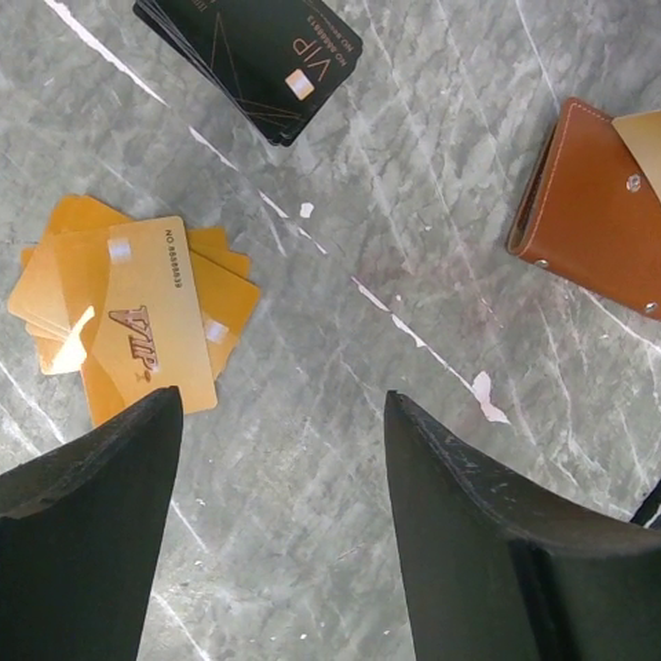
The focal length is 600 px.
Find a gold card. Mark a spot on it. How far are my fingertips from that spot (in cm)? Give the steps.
Where the fingertips would meet: at (281, 404), depth ≈ 14.9 cm
Gold card: at (146, 347), depth ≈ 25.6 cm
Ahead = object depth - fingertip depth = 25.6 - 14.9 = 10.7 cm
Right of the fingertips ≈ -6.2 cm
Down from the fingertips ≈ -1.2 cm
Total distance = sqrt(ahead^2 + right^2 + down^2) = sqrt(10.7^2 + (-6.2)^2 + (-1.2)^2) = 12.4 cm
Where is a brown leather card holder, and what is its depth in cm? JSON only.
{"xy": [592, 233], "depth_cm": 29.1}
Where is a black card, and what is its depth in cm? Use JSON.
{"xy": [271, 48], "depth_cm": 25.4}
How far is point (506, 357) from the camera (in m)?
0.305
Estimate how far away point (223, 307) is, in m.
0.264
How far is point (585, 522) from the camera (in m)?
0.073
